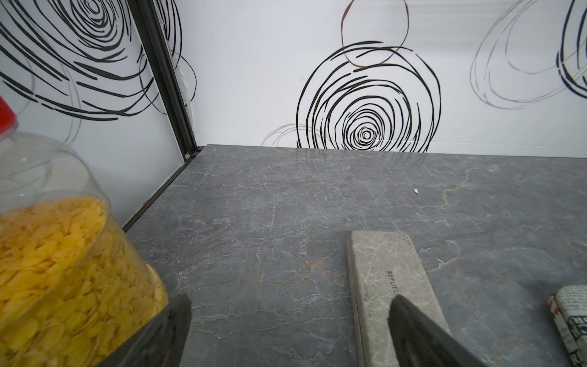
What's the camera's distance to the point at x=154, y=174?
41.5 centimeters or so.
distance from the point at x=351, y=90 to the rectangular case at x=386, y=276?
approx 36.7 centimeters
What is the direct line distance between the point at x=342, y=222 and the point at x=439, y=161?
~27.6 centimeters
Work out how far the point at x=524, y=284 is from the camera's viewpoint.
21.9 centimeters.
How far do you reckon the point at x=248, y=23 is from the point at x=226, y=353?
Roughly 48.3 centimeters.
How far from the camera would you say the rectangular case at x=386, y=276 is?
19.1 centimeters or so.
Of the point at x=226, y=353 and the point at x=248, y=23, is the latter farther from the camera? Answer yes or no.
yes
